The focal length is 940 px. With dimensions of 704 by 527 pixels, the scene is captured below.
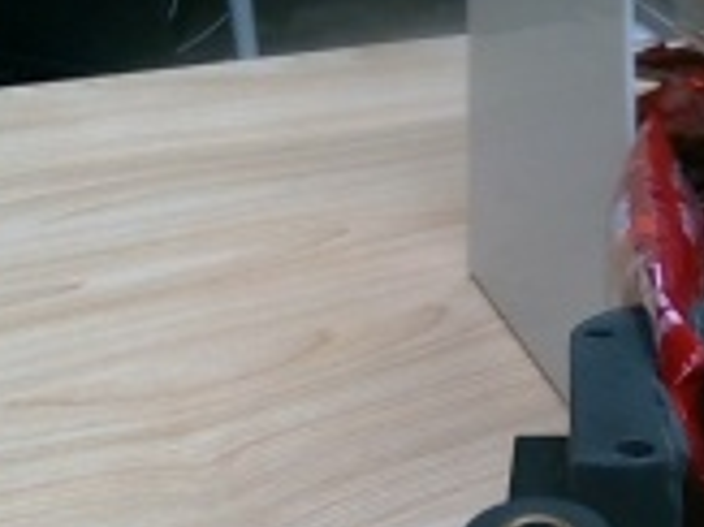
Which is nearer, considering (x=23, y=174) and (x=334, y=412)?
(x=334, y=412)

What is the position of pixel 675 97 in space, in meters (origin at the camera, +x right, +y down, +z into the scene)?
(0.074, -0.039, 0.207)

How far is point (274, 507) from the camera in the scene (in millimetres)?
274

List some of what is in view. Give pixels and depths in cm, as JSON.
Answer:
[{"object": "ketchup packet", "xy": [667, 278], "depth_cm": 10.7}, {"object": "white dispenser box", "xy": [546, 75], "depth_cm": 25.8}]

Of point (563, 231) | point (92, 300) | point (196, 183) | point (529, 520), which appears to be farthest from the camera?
point (196, 183)

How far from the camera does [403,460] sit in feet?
0.931

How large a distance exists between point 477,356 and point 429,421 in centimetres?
3.5

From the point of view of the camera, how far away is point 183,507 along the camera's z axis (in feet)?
0.907

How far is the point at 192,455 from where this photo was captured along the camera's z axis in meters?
0.293

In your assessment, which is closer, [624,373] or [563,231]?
[624,373]

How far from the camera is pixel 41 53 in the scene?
1.813 meters

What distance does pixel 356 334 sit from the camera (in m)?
0.335

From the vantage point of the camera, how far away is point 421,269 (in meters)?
0.365

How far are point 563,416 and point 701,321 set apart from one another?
197mm

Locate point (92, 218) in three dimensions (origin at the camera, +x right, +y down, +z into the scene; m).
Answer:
(-0.098, -0.017, 0.407)

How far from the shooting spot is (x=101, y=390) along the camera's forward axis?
0.321m

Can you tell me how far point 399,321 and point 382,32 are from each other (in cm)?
188.8

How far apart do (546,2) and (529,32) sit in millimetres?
16
